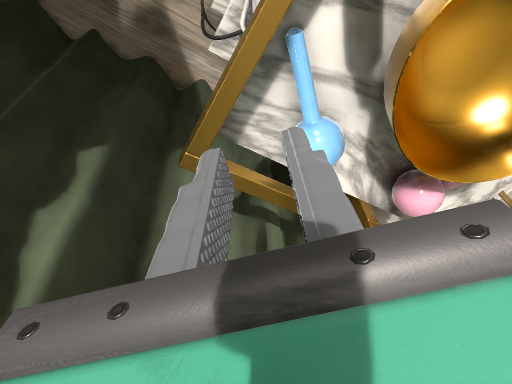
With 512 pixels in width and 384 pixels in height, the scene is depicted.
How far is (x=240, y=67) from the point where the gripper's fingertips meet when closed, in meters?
0.118

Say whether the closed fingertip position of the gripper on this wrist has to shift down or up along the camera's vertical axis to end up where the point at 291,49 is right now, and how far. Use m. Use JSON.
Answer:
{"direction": "up", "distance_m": 0.105}

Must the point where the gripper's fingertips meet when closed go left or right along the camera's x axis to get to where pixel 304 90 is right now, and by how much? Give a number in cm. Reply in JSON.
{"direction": "right", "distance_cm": 4.3}

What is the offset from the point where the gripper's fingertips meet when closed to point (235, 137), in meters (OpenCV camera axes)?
(-0.022, -0.040, 0.187)

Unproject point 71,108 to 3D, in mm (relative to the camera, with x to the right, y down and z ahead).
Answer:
(-346, -157, 668)

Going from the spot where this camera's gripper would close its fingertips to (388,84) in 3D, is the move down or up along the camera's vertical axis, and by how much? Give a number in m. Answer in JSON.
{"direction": "up", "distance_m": 0.068}

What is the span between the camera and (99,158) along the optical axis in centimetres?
56.9

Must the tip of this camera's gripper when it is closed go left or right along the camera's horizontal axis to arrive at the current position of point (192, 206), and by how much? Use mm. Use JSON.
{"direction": "left", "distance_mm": 23}

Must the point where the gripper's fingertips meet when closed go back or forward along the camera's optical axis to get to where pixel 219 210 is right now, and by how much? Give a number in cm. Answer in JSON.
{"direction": "back", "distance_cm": 4.4}

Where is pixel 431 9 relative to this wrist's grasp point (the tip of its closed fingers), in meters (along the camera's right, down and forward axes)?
(0.118, -0.106, 0.054)

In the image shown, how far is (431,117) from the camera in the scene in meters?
0.354

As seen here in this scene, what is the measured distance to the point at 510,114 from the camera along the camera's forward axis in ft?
1.121

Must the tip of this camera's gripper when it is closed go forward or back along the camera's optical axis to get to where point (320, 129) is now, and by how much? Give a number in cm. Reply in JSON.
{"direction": "forward", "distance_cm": 14.2}

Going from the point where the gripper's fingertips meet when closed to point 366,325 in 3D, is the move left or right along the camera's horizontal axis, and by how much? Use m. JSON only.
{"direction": "right", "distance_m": 0.016}

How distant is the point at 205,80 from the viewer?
1014 millimetres

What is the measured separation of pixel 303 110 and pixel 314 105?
1.1 centimetres

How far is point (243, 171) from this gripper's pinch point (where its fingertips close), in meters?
0.161

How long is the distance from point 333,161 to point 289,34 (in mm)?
120

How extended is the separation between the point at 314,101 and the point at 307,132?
29 millimetres

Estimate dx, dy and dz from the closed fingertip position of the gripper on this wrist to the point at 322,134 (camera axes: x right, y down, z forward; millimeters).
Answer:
(60, -36, 141)
